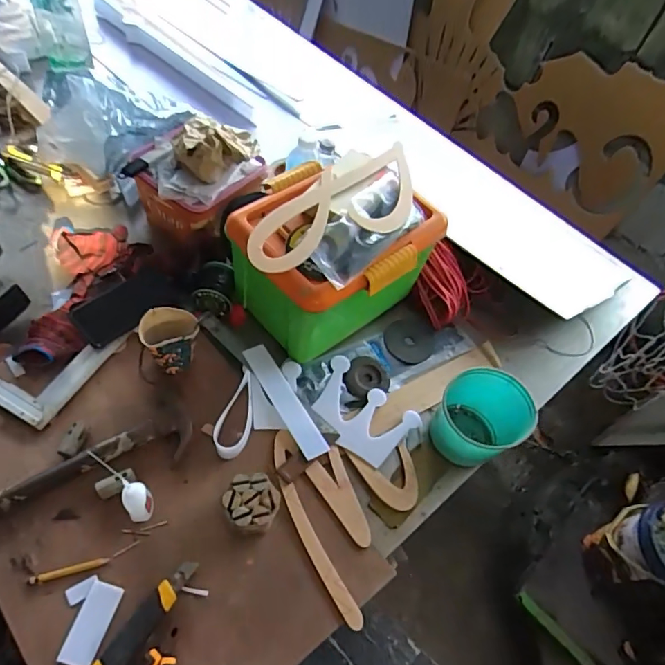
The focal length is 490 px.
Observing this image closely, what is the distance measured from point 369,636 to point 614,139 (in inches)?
64.63

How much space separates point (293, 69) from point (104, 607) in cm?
139.2

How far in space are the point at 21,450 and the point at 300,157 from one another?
24.60 inches

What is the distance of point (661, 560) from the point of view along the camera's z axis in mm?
1118

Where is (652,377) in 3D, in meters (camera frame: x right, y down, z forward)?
(0.935, 0.140, 1.533)

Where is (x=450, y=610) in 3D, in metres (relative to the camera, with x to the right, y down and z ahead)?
(0.311, 0.742, 1.275)

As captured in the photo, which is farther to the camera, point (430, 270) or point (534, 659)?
point (534, 659)

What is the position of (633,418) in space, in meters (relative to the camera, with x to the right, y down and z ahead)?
(0.937, 0.278, 1.613)

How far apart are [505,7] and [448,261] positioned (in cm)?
122.0

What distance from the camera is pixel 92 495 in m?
0.62

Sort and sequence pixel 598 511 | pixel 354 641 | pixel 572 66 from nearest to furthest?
pixel 354 641, pixel 598 511, pixel 572 66

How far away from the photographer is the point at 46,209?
0.92m

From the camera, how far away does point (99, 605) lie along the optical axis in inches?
21.64

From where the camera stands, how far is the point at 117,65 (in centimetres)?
123.0

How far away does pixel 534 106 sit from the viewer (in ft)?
5.82

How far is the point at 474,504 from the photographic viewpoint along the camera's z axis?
1512mm

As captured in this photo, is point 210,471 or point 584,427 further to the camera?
point 584,427

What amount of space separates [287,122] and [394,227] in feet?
2.14

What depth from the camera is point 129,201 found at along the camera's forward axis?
3.177 ft

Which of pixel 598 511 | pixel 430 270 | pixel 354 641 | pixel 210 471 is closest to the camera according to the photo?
pixel 210 471

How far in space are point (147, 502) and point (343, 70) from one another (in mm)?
1219

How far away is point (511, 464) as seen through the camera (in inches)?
62.92
